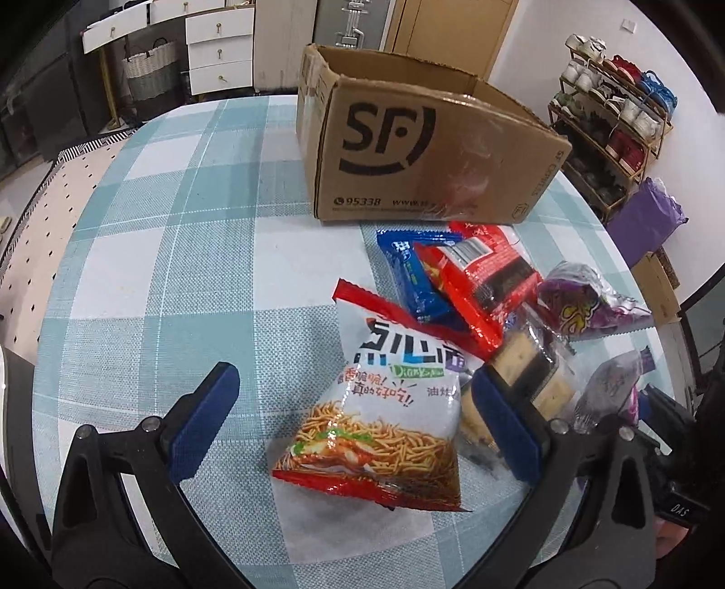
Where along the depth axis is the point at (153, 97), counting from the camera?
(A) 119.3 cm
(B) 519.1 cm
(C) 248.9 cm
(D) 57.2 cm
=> (A)
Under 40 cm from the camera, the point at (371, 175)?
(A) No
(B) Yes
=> (B)
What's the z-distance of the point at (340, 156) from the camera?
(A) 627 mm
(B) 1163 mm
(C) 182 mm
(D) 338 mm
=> (C)
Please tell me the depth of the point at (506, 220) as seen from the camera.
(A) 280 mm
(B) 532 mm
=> (A)
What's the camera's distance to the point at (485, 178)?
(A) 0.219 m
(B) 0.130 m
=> (A)
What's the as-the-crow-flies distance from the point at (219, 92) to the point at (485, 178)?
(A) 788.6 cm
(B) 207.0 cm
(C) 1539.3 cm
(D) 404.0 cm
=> (B)
